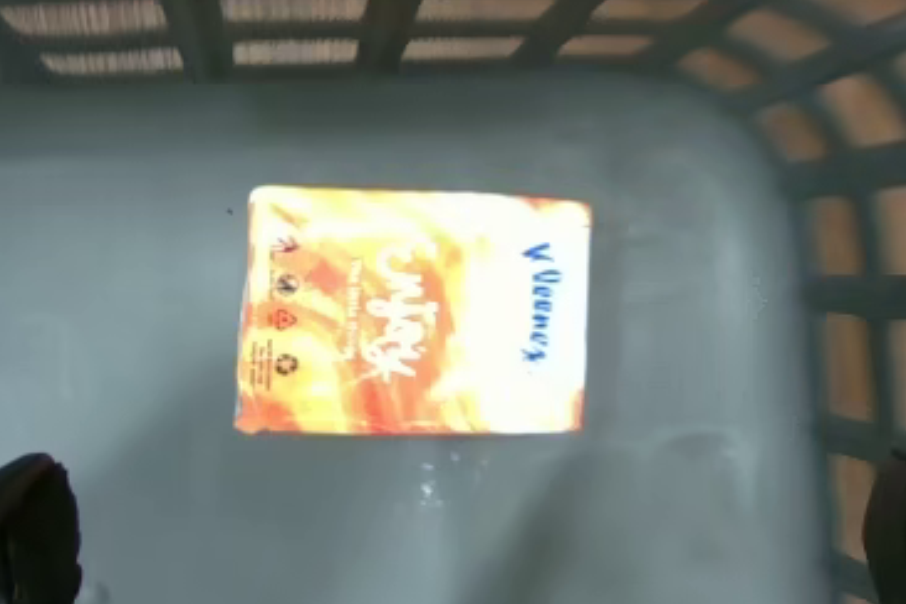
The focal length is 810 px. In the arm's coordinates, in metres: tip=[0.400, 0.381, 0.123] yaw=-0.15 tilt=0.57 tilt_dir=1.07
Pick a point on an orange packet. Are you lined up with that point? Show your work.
Orange packet: pixel (417, 313)
Where the gripper would land: (385, 397)
Offset right in the image ≈ 0.006 m
Offset up in the image ≈ 0.018 m
Image right, in the arm's axes = (cos(yaw), sin(yaw)) = (cos(-0.15), sin(-0.15)) = (0.989, -0.149)
Image up, in the arm's axes = (-sin(yaw), cos(yaw)) = (0.149, 0.989)
Move = offset right × image right + offset up × image up = 0.006 × (0.989, -0.149) + 0.018 × (0.149, 0.989) = (0.009, 0.017) m
Target = tip + move = (0.400, 0.381) + (0.009, 0.017) = (0.409, 0.398) m
Distance to move = √(0.009² + 0.017²) = 0.019 m
Lined up (within 0.02 m)? 0.019 < 0.02, so yes
